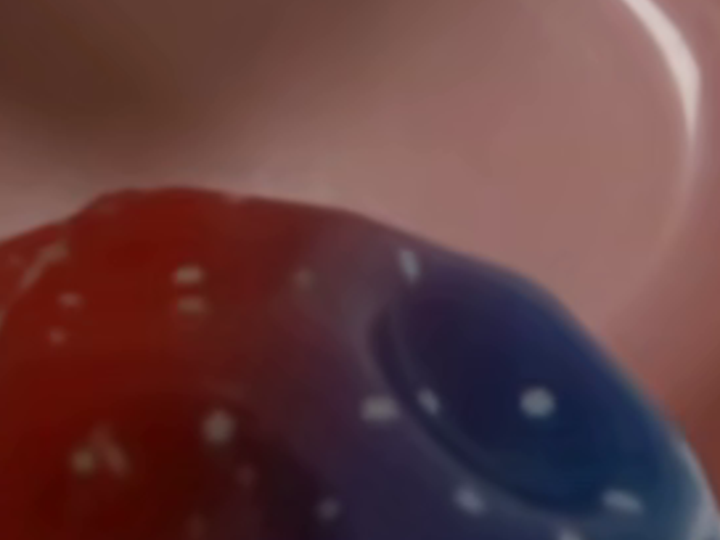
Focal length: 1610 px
How far does the camera sit from the shallow pink plastic dish @ column 202, row 35 (metres)? No need to be exact.
Answer: 0.18 meters
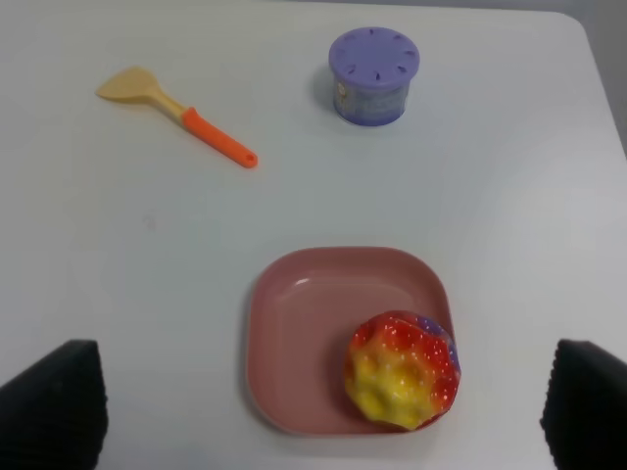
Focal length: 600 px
How far does the camera sit from the spot at column 351, row 371 (metres)? No need to be exact.
Answer: 0.34 meters
